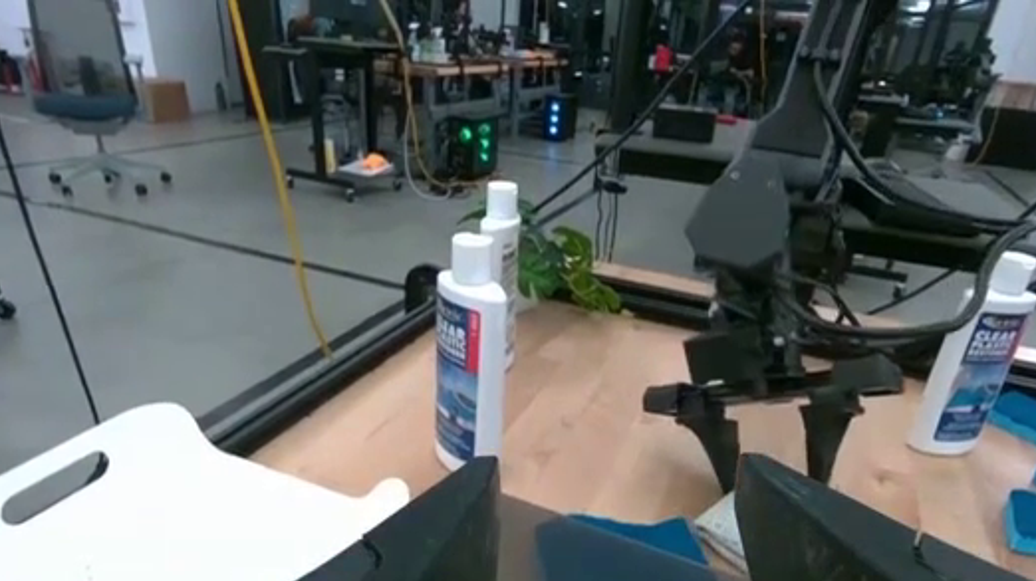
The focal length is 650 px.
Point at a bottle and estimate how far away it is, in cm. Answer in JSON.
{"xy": [975, 355], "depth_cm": 52.3}
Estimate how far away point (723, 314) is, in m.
0.470
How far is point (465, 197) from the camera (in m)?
4.672
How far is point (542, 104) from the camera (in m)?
5.577
